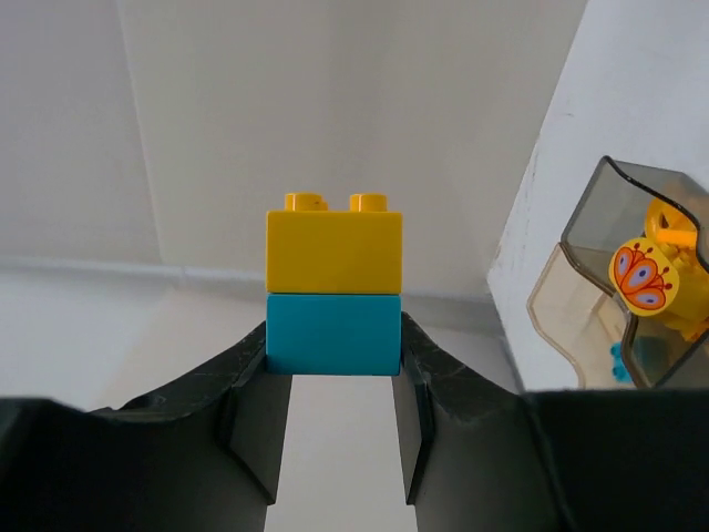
### the depth at the surface at (664, 69) (cm)? Round it.
approximately 36 centimetres

### What is the distance between the camera and the surface at (278, 96) (cm)? Round it.
approximately 56 centimetres

### Check which of the surface at (191, 482) and the surface at (408, 244) is farther from the camera.
the surface at (408, 244)

### Give me the direct distance from the surface at (664, 69) to the surface at (278, 96). Report lengths in cm. Round it.
approximately 42 centimetres

### What's the depth of the surface at (121, 109) in this frame (cm)? Round it.
approximately 58 centimetres

### For this image, determine the depth of the surface at (153, 264). Report lengths in cm. Round it.
approximately 74 centimetres

### How far from the camera would you say the surface at (110, 513) is (cm)? Round it.
approximately 5 centimetres

### How far does the surface at (153, 264) sit from the surface at (191, 482) (cm)? Round it.
approximately 75 centimetres

